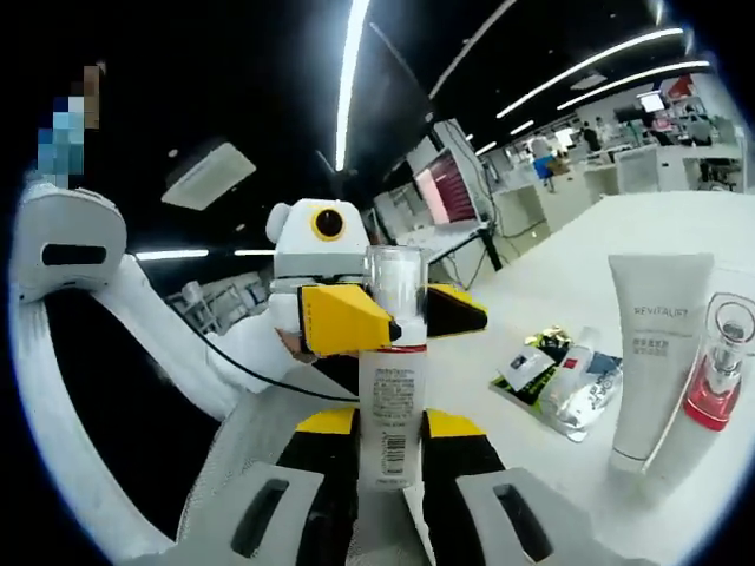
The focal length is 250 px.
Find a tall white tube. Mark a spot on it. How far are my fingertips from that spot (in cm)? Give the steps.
Where the fingertips would meet: pixel (413, 395), depth ~ 12.8 cm
Tall white tube: pixel (392, 372), depth ~ 9.5 cm
Forward = object depth - fingertip depth = 9.5 - 12.8 = -3.3 cm
Right of the fingertips ~ -1.1 cm
Down from the fingertips ~ -2.5 cm
Total distance = sqrt(forward**2 + right**2 + down**2) = sqrt((-3.3)**2 + (-1.1)**2 + (-2.5)**2) = 4.3 cm
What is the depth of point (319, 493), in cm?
4.7
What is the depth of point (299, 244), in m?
0.173
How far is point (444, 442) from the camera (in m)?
0.078
